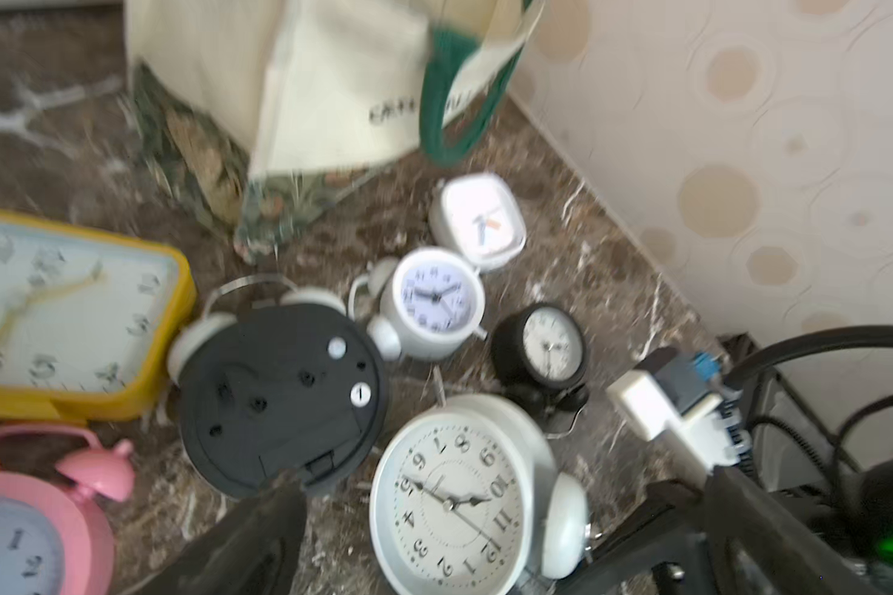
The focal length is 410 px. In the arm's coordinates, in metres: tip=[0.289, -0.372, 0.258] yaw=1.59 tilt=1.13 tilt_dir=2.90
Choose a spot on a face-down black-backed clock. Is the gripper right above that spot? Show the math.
Face-down black-backed clock: pixel (281, 394)
Going straight down, the gripper lands at: (334, 531)
Offset right in the picture ~ -0.055 m
Offset up in the picture ~ 0.067 m
Picture right, in the arm's axes = (cos(yaw), sin(yaw)) = (cos(1.59), sin(1.59)) = (-0.019, 1.000)
Picture up, in the arm's axes = (-sin(yaw), cos(yaw)) = (-1.000, -0.019)
Move = offset right * picture right + offset up * picture up = -0.055 * (-0.019, 1.000) + 0.067 * (-1.000, -0.019) = (-0.066, -0.056) m
Target = tip + move = (0.289, -0.372) + (-0.066, -0.056) = (0.223, -0.428) m
Length of the move = sqrt((-0.066)**2 + (-0.056)**2) = 0.087 m
Lined up (within 0.02 m)? 0.087 >= 0.02, so no
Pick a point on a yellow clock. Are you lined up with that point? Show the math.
Yellow clock: pixel (54, 306)
Going straight down, the gripper lands at: (334, 531)
Offset right in the picture ~ -0.186 m
Offset up in the picture ~ 0.104 m
Picture right, in the arm's axes = (cos(yaw), sin(yaw)) = (cos(1.59), sin(1.59)) = (-0.019, 1.000)
Picture up, in the arm's axes = (-sin(yaw), cos(yaw)) = (-1.000, -0.019)
Move = offset right * picture right + offset up * picture up = -0.186 * (-0.019, 1.000) + 0.104 * (-1.000, -0.019) = (-0.100, -0.188) m
Target = tip + move = (0.289, -0.372) + (-0.100, -0.188) = (0.189, -0.560) m
Length of the move = sqrt((-0.100)**2 + (-0.188)**2) = 0.213 m
Lined up (within 0.02 m)? 0.213 >= 0.02, so no
